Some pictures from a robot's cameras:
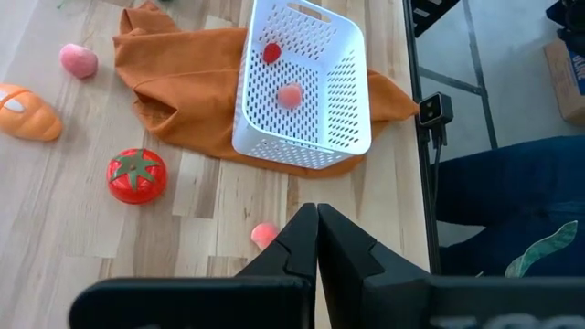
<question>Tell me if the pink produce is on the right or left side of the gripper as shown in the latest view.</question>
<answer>left</answer>
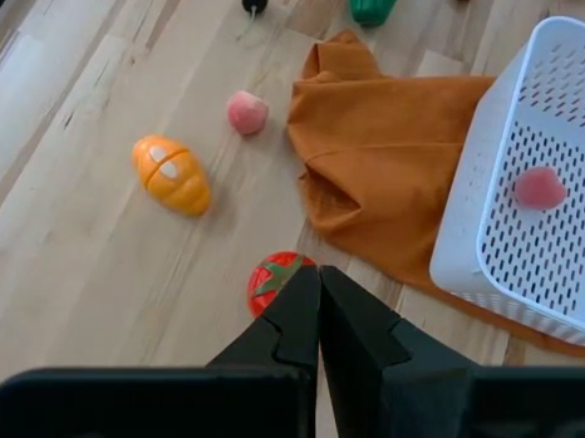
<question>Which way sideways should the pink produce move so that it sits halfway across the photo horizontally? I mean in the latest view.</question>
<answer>left</answer>
